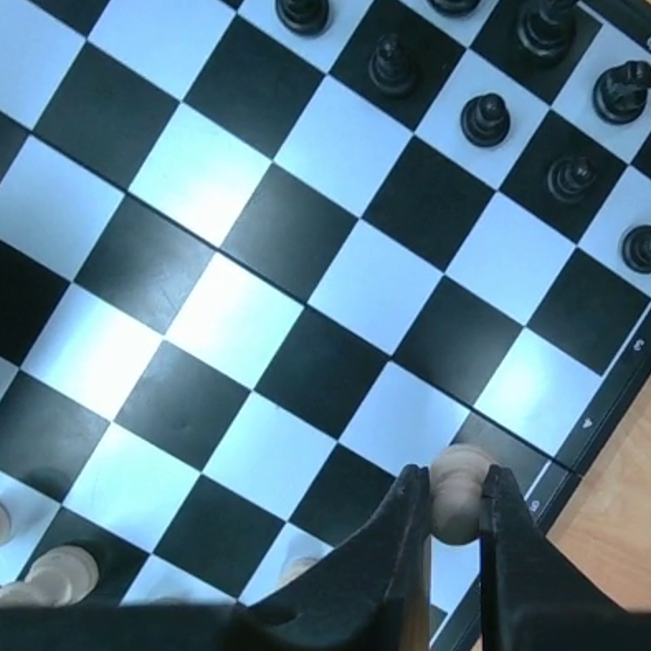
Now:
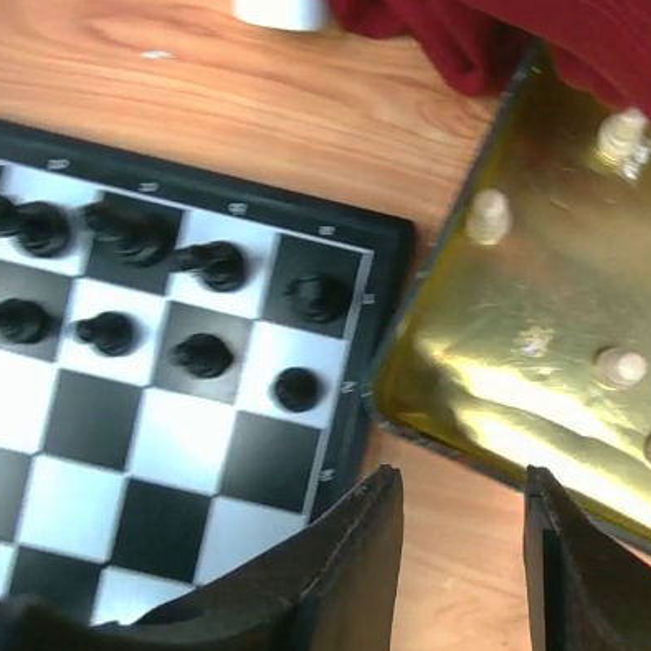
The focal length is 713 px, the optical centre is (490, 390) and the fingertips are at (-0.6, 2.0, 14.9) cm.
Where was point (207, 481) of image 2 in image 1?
[521, 310]
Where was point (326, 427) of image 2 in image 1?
out of view
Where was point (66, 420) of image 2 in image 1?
[403, 194]
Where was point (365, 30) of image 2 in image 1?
out of view
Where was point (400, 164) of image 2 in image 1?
out of view
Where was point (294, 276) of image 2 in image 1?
out of view
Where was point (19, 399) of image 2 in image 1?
[362, 155]
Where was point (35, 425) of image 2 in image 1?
[372, 189]
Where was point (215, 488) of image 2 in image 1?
[527, 319]
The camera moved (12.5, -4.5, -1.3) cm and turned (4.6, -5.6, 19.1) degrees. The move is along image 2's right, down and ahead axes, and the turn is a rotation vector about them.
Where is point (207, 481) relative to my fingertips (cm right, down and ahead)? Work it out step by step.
In image 1: (521, 310)
Lens distortion: small
Without the rotation = (521, 310) rotated by (-4.6, 5.6, -19.1) degrees = (571, 349)
Shift in x = 571 - 207 = 364 px
Pixels from centre = 571 - 490 = 81 px
Depth = (focal length × move right - pixels from centre × move ahead) / shift = (713 × 12.5 - 81 × (-1.3)) / 364 = (8912.5 - (-105.3)) / 364 = 9017.8 / 364 = 24.8 cm
Right of the camera = (x - centre x) × depth / focal length = (207 - 490) × 24.8 / 713 = -9.8 cm
Down from the camera = (y - centre y) × depth / focal length = (481 - 390) × 24.8 / 713 = 3.2 cm
From the fingertips = (right, down, depth) - fingertips = (-9.8, 3.2, 24.8) - (-0.6, 2.0, 14.9) = (-9.2, 1.2, 9.9) cm
If I closed now, would that point be between the fingertips? no
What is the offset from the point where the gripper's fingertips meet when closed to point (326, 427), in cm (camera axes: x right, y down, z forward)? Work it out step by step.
In image 1: out of view, so can't triangulate
Depth ≈ 24.8 cm
Right of the camera = (x - centre x) × depth / focal length = (326 - 490) × 24.8 / 713 = -5.7 cm
Down from the camera = (y - centre y) × depth / focal length = (427 - 390) × 24.8 / 713 = 1.3 cm
From the fingertips = (right, down, depth) - fingertips = (-5.7, 1.3, 24.8) - (-0.6, 2.0, 14.9) = (-5.1, -0.7, 9.9) cm
If I closed now, would that point be between the fingertips? no
